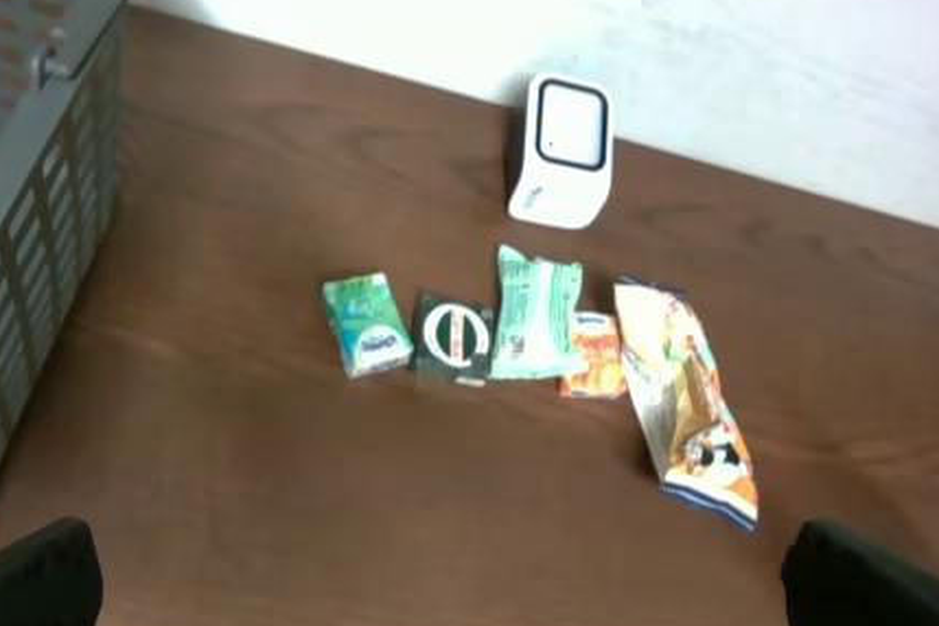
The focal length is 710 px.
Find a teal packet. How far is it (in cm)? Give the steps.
Pixel: (360, 307)
Opposite edges: (351, 279), (382, 368)
Apparent span = √((382 − 351)² + (368 − 279)²) = 94 px
Actual span ≈ 7.6 cm
Depth = focal length × actual span / apparent span = 710 × 7.6 / 94 = 57.4 cm
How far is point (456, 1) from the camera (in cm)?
65.3
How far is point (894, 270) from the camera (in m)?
0.82
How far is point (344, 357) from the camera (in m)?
0.55
